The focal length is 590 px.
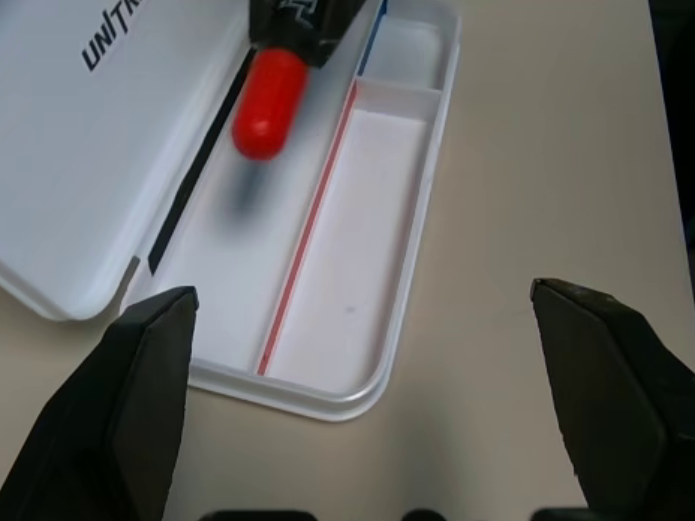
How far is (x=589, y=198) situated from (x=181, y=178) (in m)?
0.156

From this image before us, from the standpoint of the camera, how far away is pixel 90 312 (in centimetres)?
17.4

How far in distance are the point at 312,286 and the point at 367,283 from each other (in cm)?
1.9

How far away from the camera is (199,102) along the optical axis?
22.9 cm

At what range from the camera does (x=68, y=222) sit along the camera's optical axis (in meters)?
0.171

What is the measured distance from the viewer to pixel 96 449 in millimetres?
73

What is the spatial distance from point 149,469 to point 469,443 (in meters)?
0.116

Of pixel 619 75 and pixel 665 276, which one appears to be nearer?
pixel 665 276

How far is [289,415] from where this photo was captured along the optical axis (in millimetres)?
178

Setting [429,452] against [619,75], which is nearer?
[429,452]

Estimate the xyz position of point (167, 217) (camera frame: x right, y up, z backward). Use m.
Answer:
(-0.063, 0.015, -0.204)

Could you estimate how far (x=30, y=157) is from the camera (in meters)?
0.159

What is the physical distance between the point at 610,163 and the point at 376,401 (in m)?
0.144

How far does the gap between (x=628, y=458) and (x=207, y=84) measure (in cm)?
20.3

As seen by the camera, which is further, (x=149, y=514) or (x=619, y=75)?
(x=619, y=75)

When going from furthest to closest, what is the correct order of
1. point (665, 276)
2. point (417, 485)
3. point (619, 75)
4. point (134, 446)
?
point (619, 75)
point (665, 276)
point (417, 485)
point (134, 446)

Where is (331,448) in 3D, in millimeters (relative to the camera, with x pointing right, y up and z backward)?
(-5, -56, -174)

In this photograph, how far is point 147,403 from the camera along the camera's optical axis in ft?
0.295

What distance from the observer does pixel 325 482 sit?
0.169 m

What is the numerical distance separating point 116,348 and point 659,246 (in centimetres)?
20.5

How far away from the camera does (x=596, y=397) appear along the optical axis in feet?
0.315

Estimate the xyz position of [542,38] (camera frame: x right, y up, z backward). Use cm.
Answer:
(9.3, 10.6, -29.1)

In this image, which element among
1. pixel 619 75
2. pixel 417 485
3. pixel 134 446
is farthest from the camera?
pixel 619 75
